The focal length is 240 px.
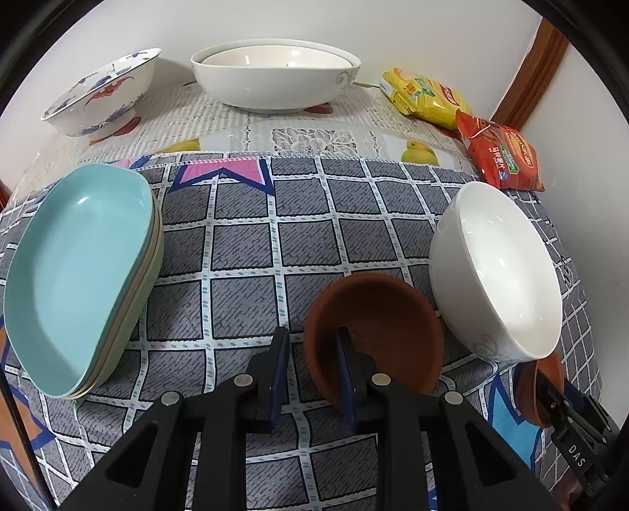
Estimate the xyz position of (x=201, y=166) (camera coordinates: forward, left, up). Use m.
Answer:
(0.165, 0.086, 0.085)

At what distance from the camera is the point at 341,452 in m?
0.102

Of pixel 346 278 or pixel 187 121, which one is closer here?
pixel 346 278

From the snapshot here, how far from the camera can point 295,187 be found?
0.563 ft

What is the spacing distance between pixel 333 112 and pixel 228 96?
126 mm

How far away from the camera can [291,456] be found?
97 mm

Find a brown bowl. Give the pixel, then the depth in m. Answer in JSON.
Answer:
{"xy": [377, 315], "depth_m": 0.123}

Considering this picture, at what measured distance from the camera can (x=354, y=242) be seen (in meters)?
0.159

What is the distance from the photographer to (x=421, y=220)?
179mm

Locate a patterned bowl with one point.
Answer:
(102, 94)

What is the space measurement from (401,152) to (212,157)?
182mm

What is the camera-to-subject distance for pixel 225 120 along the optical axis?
0.207 metres

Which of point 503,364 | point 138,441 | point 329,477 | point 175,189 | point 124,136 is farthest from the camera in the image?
point 124,136

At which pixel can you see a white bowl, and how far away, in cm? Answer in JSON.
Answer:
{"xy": [499, 267], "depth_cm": 14.8}

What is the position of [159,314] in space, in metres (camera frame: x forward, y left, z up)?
(0.119, 0.088, -0.024)

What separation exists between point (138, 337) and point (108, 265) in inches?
1.89

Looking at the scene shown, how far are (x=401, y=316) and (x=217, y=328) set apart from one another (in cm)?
9.9

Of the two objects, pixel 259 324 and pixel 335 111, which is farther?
pixel 335 111

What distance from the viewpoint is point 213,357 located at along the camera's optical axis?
0.116 meters

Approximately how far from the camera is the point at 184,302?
0.124m
